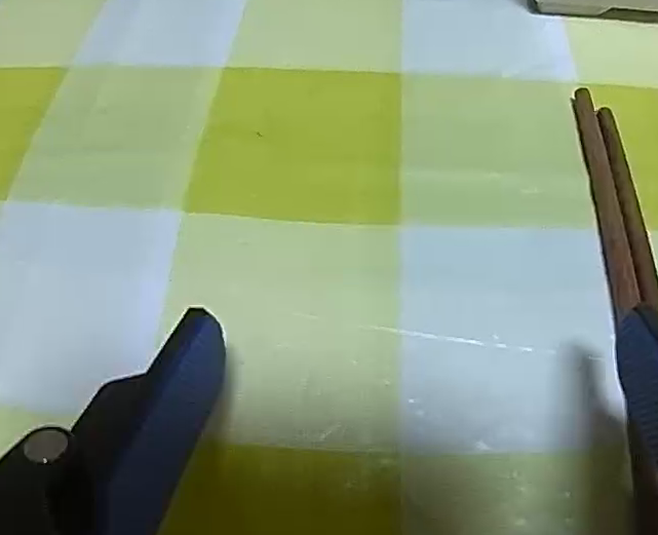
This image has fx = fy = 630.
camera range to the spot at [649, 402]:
3.9 inches.
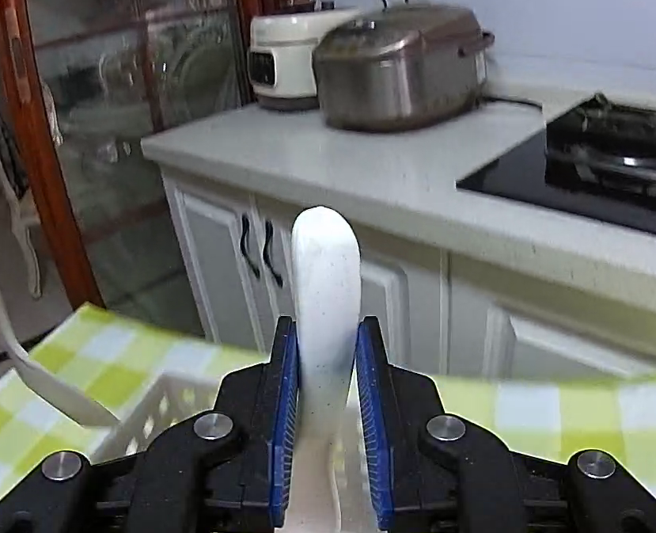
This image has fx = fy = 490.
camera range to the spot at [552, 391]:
15.6 inches.
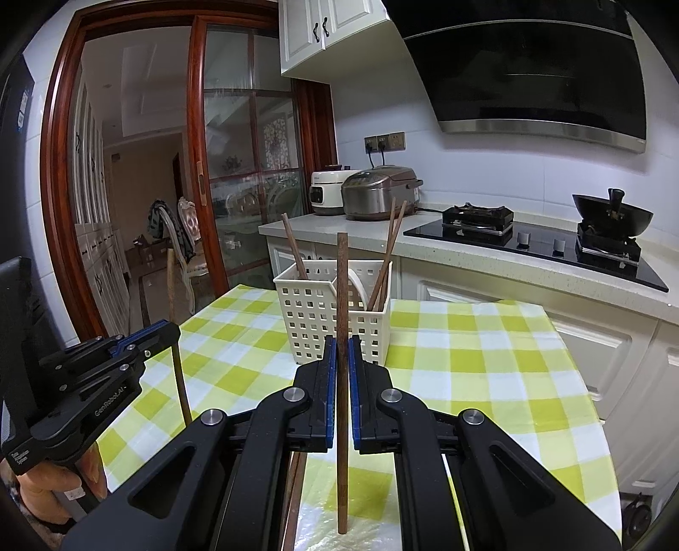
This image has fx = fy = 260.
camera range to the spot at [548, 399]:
9.7 inches.
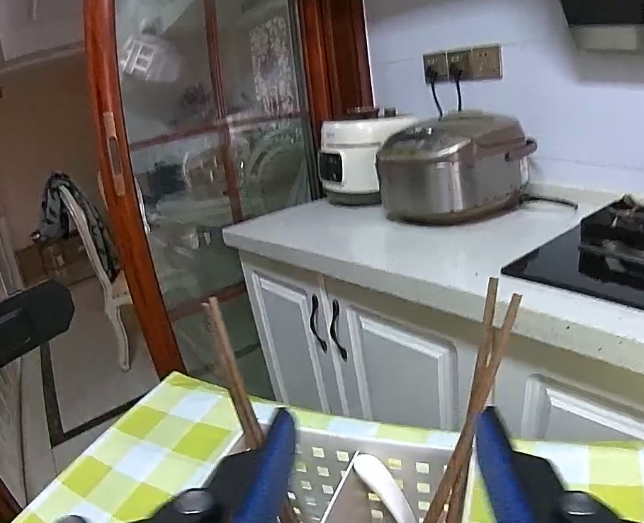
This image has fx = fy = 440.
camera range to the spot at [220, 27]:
46.4 inches.
